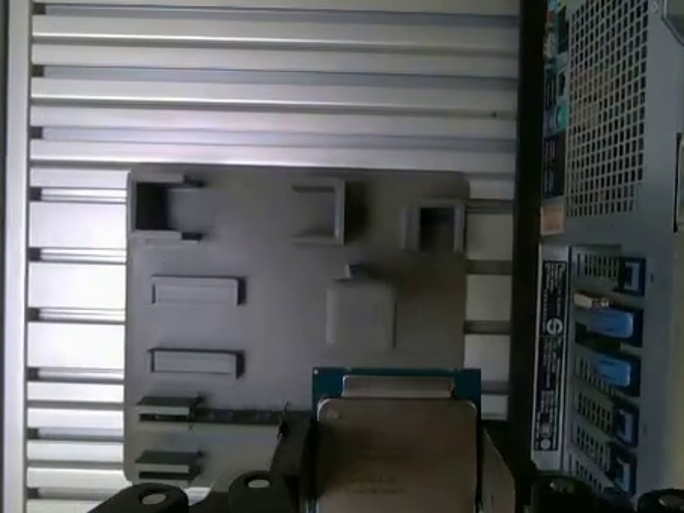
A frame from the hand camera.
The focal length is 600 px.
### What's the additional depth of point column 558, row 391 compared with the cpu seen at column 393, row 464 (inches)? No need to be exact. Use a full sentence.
Depth-wise, point column 558, row 391 exceeds the cpu seen at column 393, row 464 by 8 inches.

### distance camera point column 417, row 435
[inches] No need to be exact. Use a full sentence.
From the lens, point column 417, row 435 is about 6 inches away.

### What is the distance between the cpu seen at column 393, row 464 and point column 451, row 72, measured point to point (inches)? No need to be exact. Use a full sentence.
Between the cpu seen at column 393, row 464 and point column 451, row 72, the distance is 11 inches.

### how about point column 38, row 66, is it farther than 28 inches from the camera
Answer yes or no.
no

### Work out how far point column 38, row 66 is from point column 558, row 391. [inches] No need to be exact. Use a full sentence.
Between point column 38, row 66 and point column 558, row 391, the distance is 15 inches.

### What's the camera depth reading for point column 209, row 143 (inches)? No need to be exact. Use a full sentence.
The scene depth at point column 209, row 143 is 15 inches.

